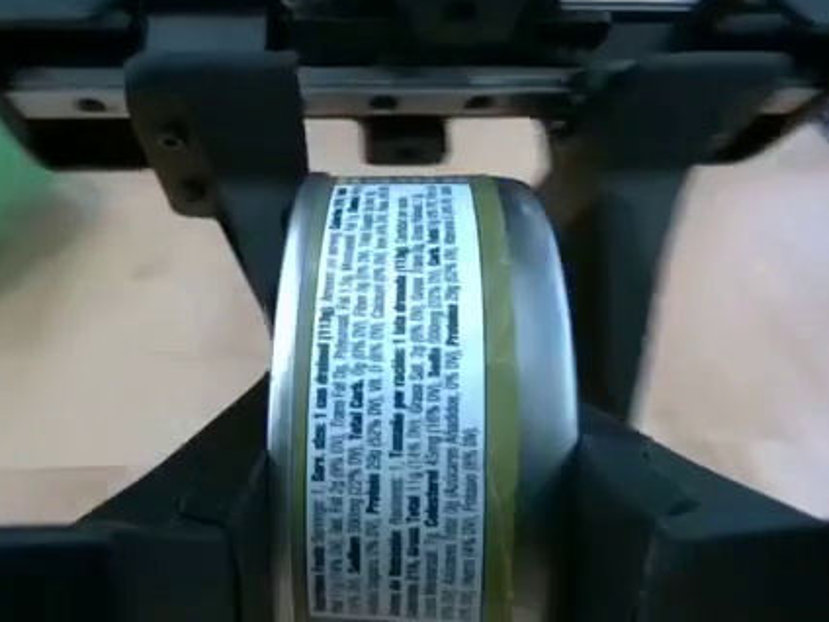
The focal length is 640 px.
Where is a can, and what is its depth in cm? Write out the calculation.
Position in the image: (425, 390)
Edges: (270, 399), (575, 399)
Size in pixels = 575 - 270 = 305 px
Real size ≈ 3.7 cm
Distance = focal length · real size / size in pixels = 640 · 3.7 / 305 = 7.8 cm
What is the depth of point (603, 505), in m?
0.066
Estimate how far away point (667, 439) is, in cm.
21.3
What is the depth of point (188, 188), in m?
0.123
